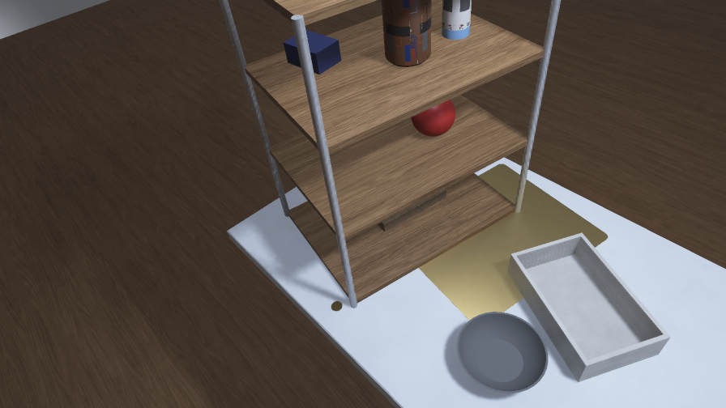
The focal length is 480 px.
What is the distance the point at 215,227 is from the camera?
2.161 m

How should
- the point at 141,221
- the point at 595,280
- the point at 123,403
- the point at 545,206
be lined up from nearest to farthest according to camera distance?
the point at 595,280 < the point at 545,206 < the point at 123,403 < the point at 141,221

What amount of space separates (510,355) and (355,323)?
24.9 cm

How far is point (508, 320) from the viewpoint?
2.436 ft

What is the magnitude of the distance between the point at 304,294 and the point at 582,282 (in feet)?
1.565

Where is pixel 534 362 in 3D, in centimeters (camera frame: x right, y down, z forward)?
(25.2, 23.3, 70.3)

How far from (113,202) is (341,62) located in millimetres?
2022

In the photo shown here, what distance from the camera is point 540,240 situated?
2.885ft

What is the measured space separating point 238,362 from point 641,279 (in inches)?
52.31

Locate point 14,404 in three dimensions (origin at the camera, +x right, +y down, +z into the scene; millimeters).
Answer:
(-1199, 691, 1646)

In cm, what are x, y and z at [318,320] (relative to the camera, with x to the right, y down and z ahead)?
(-7.5, 19.6, 80.6)

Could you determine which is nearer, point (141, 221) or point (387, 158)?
point (387, 158)

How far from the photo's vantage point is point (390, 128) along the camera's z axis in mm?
875

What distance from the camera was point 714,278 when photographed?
79.0cm

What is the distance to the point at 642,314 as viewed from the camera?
708 millimetres

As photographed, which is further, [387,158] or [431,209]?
[431,209]

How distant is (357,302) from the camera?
2.693 ft

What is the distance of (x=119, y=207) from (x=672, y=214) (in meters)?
2.475

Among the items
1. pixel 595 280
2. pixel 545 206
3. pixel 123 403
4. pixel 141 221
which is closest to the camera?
pixel 595 280

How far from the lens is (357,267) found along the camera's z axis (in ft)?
2.832

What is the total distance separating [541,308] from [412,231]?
0.273 m

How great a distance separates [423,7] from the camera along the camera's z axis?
2.100 ft
